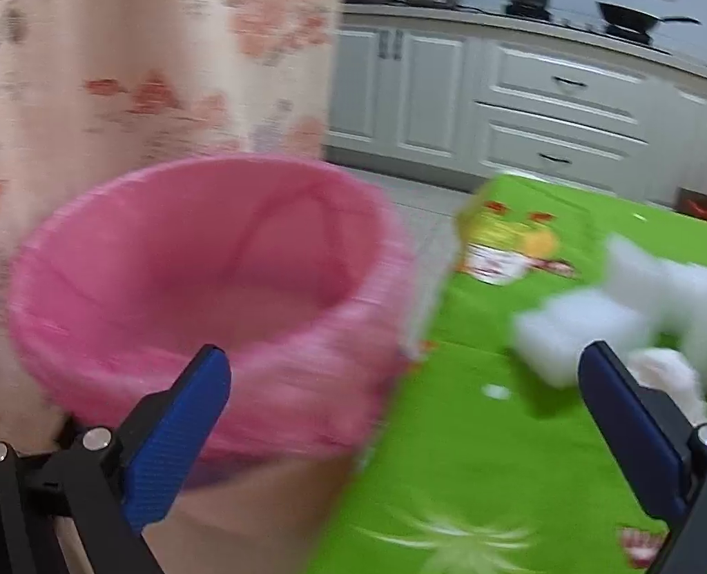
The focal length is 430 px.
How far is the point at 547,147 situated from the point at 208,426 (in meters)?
1.754

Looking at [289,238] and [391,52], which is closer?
[289,238]

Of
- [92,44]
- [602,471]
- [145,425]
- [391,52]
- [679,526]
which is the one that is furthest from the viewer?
[391,52]

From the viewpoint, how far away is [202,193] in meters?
0.332

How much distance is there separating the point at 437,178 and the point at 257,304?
5.386 ft

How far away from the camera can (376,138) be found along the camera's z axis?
188.2cm

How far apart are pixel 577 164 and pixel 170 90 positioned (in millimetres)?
1627

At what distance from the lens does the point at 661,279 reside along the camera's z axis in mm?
210

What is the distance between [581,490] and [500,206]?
0.312m

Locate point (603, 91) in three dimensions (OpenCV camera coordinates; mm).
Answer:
(950, -734, 1300)

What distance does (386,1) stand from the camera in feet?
5.316

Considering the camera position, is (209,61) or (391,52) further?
(391,52)

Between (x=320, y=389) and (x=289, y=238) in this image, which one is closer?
(x=320, y=389)

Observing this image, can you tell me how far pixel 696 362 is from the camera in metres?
0.203

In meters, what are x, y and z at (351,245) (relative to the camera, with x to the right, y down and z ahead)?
(-0.001, -0.029, 0.299)

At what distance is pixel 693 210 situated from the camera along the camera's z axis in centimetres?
116.5

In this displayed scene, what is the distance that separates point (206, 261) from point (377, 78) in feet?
5.329

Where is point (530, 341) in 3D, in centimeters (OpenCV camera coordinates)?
(10.1, 3.4, 23.2)

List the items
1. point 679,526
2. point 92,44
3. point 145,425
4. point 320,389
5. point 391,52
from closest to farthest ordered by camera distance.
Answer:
point 679,526 < point 145,425 < point 320,389 < point 92,44 < point 391,52

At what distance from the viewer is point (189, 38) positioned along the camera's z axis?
319mm

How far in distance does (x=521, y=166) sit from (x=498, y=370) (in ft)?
5.277

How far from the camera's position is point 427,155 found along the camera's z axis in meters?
1.815

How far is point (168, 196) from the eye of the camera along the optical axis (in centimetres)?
32.0
